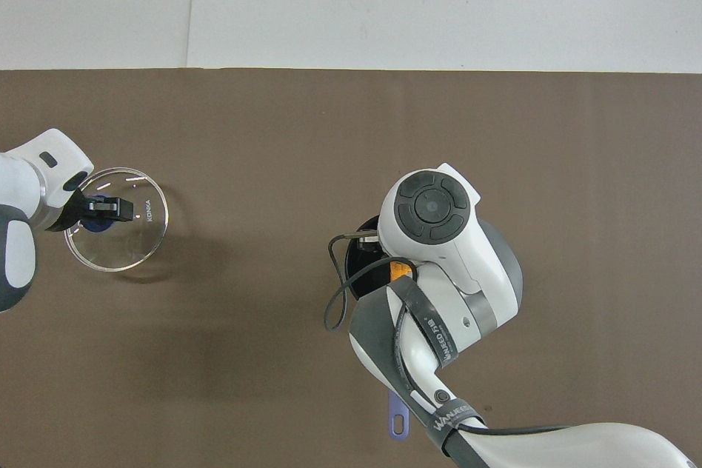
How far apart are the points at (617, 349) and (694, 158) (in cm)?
37.5
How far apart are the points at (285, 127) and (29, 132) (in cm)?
45.9
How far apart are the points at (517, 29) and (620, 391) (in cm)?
67.9
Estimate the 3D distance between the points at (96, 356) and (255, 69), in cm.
57.3
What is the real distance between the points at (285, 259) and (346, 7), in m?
0.490
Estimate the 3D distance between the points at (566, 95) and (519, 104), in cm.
8.8
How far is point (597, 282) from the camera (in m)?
0.884
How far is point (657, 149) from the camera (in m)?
0.918
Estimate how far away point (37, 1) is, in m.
0.956
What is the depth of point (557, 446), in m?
0.393
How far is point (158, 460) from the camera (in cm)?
81.9
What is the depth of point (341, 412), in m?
0.847
